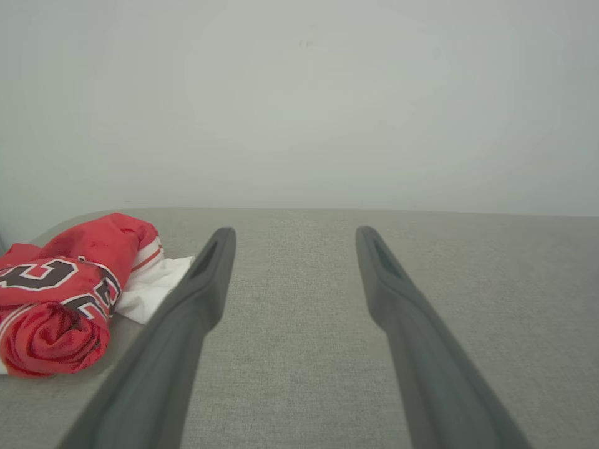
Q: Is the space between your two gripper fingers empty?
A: Yes, nothing is held between the fingers.
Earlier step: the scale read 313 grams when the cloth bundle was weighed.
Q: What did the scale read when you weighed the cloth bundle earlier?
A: The scale read 313 grams.
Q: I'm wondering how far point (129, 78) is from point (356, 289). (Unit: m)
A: 0.551 metres
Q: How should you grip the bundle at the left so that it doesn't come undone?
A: Gently, around the whole roll
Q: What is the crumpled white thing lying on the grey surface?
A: A piece of white fabric
